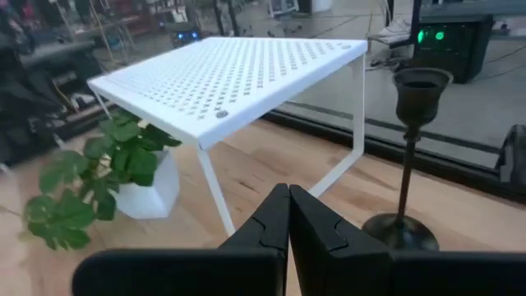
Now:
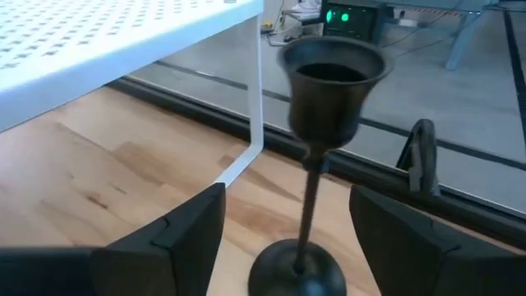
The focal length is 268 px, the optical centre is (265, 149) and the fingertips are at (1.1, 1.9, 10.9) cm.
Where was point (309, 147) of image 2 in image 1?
[407, 126]
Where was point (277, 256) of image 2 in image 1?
[381, 219]
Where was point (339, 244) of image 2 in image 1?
[432, 219]
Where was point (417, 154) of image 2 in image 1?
[510, 154]
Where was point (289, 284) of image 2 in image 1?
[392, 232]
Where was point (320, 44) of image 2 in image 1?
[413, 72]
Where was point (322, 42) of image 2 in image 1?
[413, 71]
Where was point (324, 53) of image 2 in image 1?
[415, 76]
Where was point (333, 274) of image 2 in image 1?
[426, 233]
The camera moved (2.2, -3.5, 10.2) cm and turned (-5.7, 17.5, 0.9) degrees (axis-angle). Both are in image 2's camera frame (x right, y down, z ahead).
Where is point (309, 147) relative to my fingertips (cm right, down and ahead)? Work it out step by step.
In image 1: (407, 126)
Lens distortion: small
With the camera's turn undone = (407, 126) rotated by (5.7, -17.5, -0.9) degrees = (315, 101)
Shift in y = 101 − 147 = -46 px
Pixels from centre = 101 − 149 = -48 px
Depth = (focal length × move down − pixels from centre × move ahead) / shift = (268 × (-3.5) − (-48) × 10.2) / (-46) = (-938 − (-489.6)) / (-46) = -448.4 / (-46) = 9.7 cm
Right of the camera = (x − centre x) × depth / focal length = (309 − 265) × 9.7 / 268 = 1.6 cm
Down from the camera = (y − centre y) × depth / focal length = (147 − 149) × 9.7 / 268 = -0.1 cm
From the fingertips = (right, down, depth) − fingertips = (1.6, -0.1, 9.7) − (1.1, 1.9, 10.9) = (0.5, -2.0, -1.2) cm
Between the fingers? no
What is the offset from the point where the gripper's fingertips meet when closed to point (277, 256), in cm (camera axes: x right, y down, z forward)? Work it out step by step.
In image 1: (381, 219)
Lens distortion: small
With the camera's turn undone = (381, 219) rotated by (5.7, -17.5, -0.9) degrees = (292, 186)
Shift in y = 186 − 256 = -70 px
Pixels from centre = 186 − 149 = 37 px
Depth = (focal length × move down − pixels from centre × move ahead) / shift = (268 × (-3.5) − 37 × 10.2) / (-70) = (-938 − 377.4) / (-70) = -1315.4 / (-70) = 18.8 cm
Right of the camera = (x − centre x) × depth / focal length = (277 − 265) × 18.8 / 268 = 0.8 cm
Down from the camera = (y − centre y) × depth / focal length = (256 − 149) × 18.8 / 268 = 7.5 cm
From the fingertips = (right, down, depth) − fingertips = (0.8, 7.5, 18.8) − (1.1, 1.9, 10.9) = (-0.3, 5.6, 7.9) cm
Between the fingers? no
